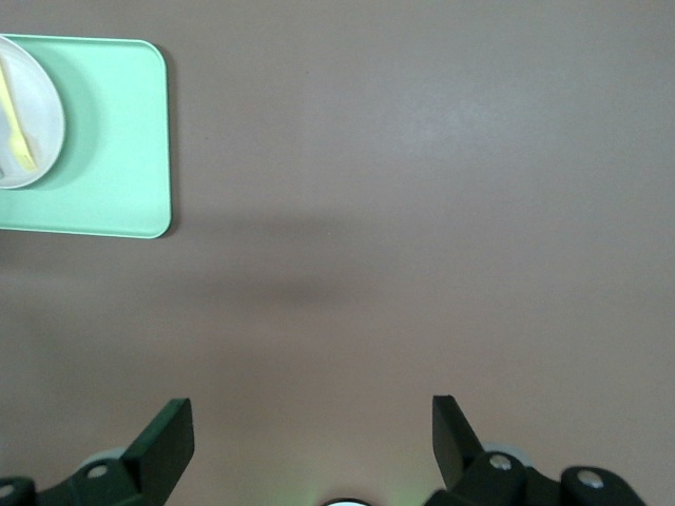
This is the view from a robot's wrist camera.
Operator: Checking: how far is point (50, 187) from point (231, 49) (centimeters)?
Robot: Approx. 33.2 cm.
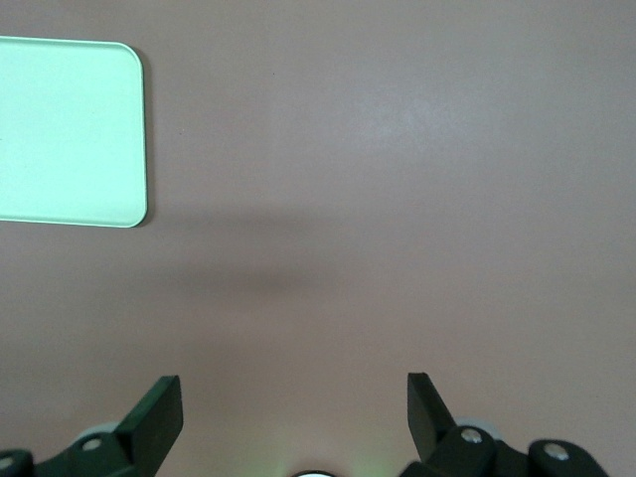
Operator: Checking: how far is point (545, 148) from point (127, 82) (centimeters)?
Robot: Approx. 61.1 cm.
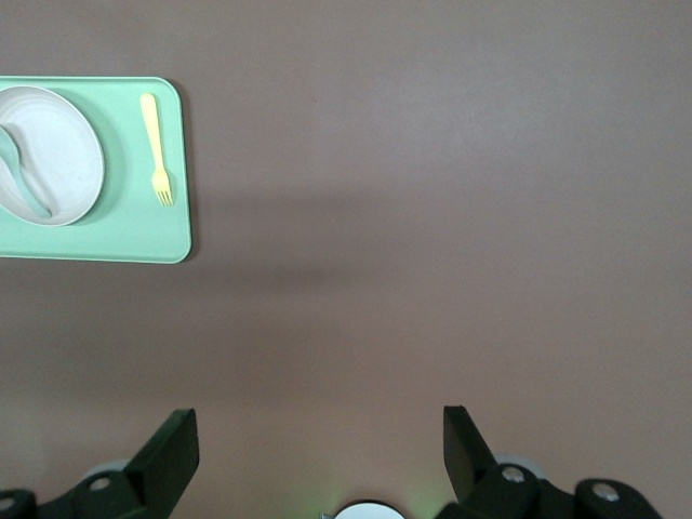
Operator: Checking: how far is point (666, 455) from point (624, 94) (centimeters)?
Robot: Approx. 55.6 cm.
